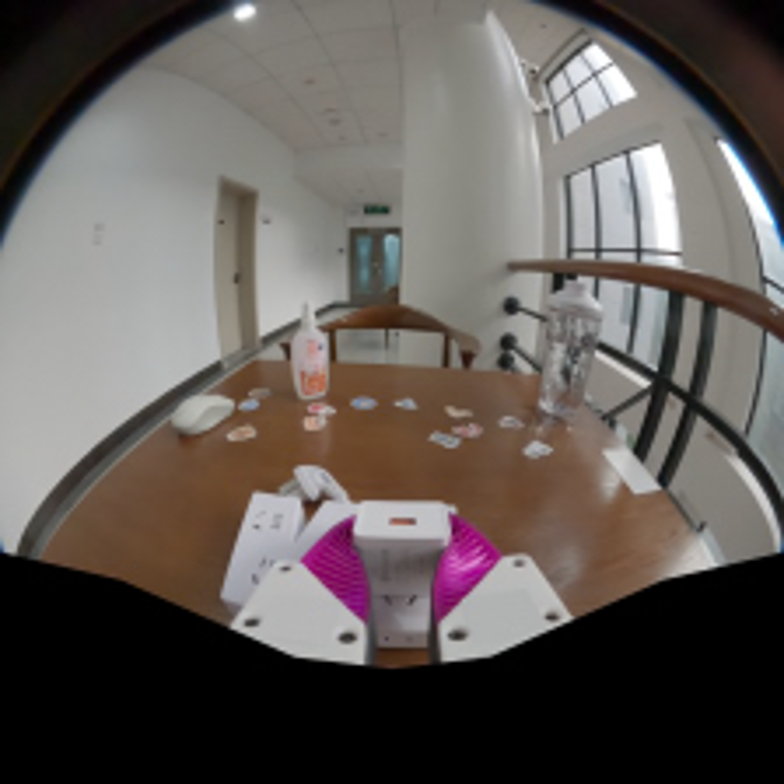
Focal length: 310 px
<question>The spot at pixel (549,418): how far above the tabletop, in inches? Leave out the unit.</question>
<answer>0.0</answer>
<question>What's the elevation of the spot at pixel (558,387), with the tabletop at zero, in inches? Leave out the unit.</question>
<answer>2.2</answer>
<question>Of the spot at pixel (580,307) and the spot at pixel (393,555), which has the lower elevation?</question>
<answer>spot at pixel (393,555)</answer>
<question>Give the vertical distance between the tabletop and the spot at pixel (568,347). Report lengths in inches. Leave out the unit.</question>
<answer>4.5</answer>
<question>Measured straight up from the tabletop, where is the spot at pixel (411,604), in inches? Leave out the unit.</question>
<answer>1.4</answer>
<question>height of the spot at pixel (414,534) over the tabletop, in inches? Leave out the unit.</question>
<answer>3.8</answer>
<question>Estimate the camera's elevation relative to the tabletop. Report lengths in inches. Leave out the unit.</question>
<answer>7.8</answer>
